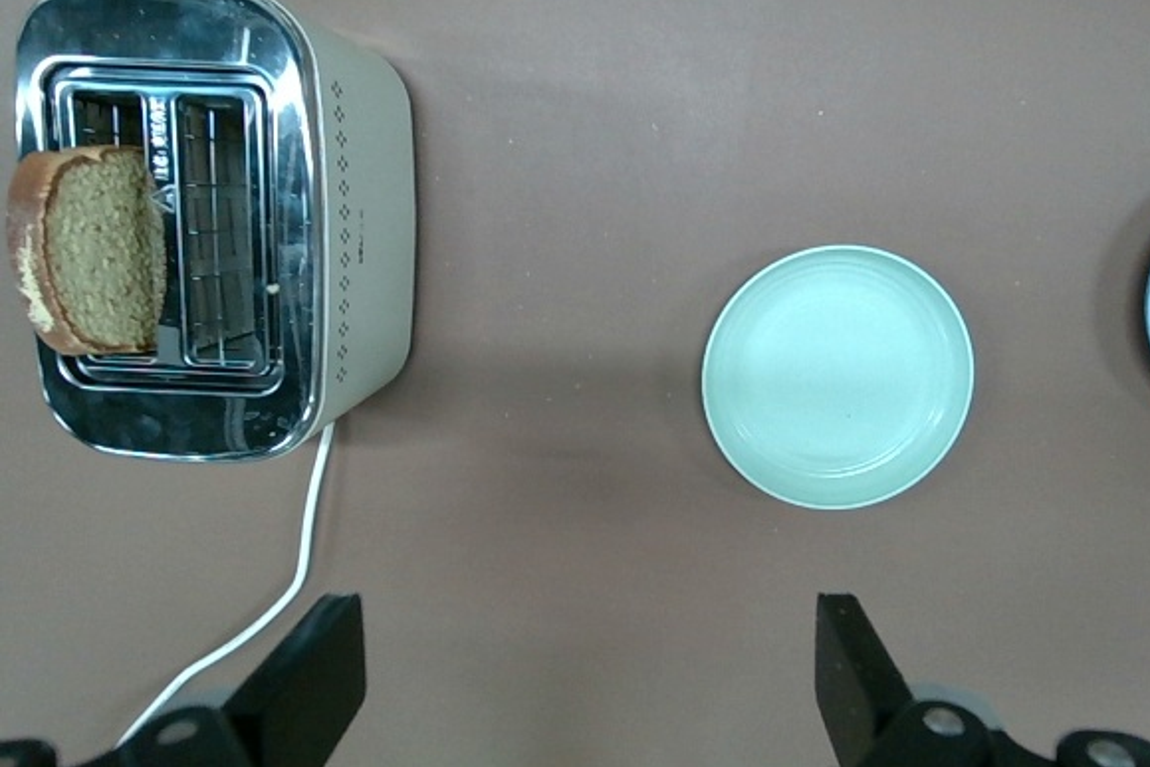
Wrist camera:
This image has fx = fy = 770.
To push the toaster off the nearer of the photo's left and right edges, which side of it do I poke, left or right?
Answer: right
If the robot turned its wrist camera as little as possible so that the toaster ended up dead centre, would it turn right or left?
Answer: left
